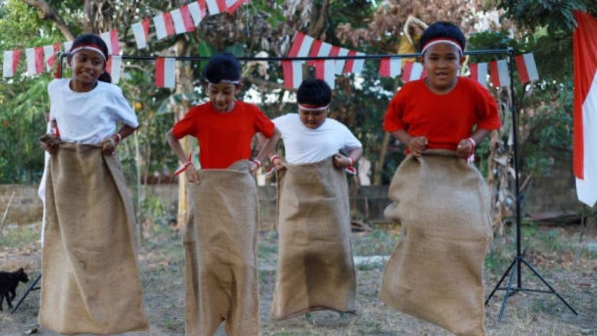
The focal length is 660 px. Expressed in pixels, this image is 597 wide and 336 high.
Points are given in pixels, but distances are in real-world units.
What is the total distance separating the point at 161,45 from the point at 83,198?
23.0ft

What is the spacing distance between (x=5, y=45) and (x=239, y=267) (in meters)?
6.89

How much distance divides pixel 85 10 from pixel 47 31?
3.53 ft

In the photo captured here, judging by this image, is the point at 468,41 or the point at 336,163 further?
the point at 468,41

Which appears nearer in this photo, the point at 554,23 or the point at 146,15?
the point at 554,23

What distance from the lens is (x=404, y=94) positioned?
12.6 ft

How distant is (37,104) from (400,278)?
7971 mm

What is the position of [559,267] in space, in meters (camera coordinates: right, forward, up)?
(2.95, 7.48, -1.13)

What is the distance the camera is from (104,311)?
3924 mm

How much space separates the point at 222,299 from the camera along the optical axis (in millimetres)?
3887

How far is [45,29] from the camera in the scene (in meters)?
9.34

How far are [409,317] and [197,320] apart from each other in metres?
1.86

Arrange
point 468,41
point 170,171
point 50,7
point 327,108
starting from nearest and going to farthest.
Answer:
point 327,108 < point 468,41 < point 50,7 < point 170,171

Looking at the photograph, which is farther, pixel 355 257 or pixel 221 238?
pixel 355 257

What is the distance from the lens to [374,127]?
12703mm

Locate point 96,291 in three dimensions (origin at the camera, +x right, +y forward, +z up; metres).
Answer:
(-1.20, 3.92, -0.73)

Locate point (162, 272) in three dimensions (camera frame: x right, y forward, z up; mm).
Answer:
(-1504, 7312, -1153)

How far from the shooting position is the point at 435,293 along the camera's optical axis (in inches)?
144

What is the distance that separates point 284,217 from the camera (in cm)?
463

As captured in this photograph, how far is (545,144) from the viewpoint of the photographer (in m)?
11.3

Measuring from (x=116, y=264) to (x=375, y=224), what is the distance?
30.4 feet

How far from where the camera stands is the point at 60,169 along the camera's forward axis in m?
3.98

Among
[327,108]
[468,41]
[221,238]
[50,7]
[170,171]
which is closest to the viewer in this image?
[221,238]
